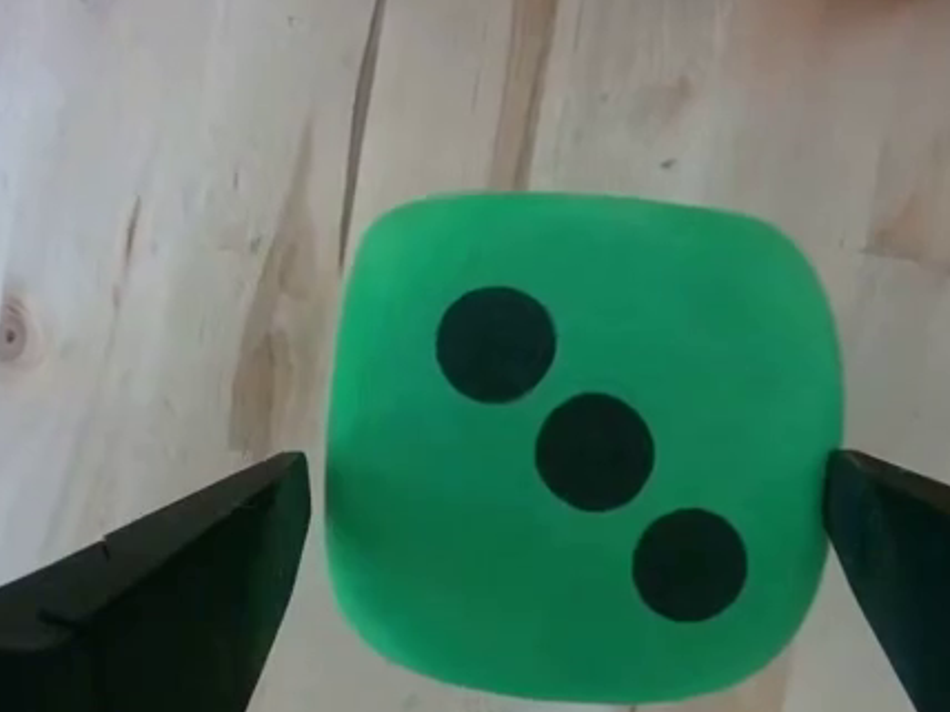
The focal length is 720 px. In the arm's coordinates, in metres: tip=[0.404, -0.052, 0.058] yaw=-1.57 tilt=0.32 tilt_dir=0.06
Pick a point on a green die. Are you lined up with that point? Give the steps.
Green die: pixel (582, 473)
Going straight down, the gripper lands at: (570, 477)
Offset right in the picture ≈ 0.001 m
Offset up in the picture ≈ 0.002 m
Picture right, in the arm's axes = (cos(yaw), sin(yaw)) = (cos(-1.57), sin(-1.57)) = (0.001, -1.000)
Picture up, in the arm's axes = (-sin(yaw), cos(yaw)) = (1.000, 0.001)
Move = offset right × picture right + offset up × picture up = 0.001 × (0.001, -1.000) + 0.002 × (1.000, 0.001) = (0.002, -0.001) m
Goal = tip + move = (0.404, -0.052) + (0.002, -0.001) = (0.406, -0.053) m
Distance to move = √(0.002² + (-0.001)²) = 0.002 m
Lined up (within 0.02 m)? 0.002 < 0.02, so yes
